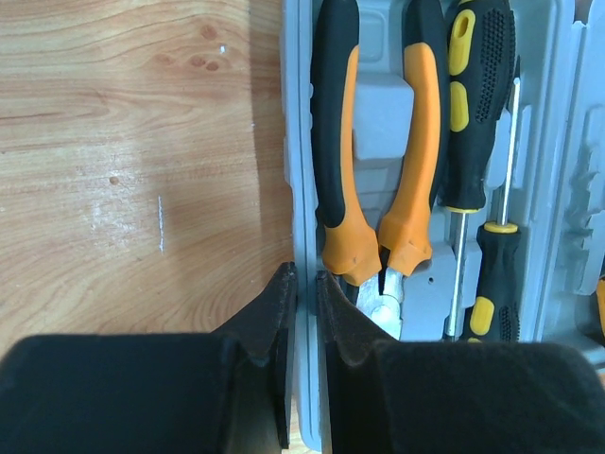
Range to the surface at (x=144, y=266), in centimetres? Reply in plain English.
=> In camera coordinates, the surface at (x=144, y=266) has a depth of 14.5 centimetres.
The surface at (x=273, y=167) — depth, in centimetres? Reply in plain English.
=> Along the camera's viewing axis, the surface at (x=273, y=167) is 15.0 centimetres out.
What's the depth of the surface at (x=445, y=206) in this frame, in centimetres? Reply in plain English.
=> The surface at (x=445, y=206) is at a depth of 15.9 centimetres.
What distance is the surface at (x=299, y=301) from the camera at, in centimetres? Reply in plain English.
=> The surface at (x=299, y=301) sits 14.4 centimetres from the camera.
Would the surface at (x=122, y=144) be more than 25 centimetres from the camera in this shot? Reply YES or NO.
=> NO
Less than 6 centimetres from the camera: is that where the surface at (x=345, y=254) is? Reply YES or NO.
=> NO
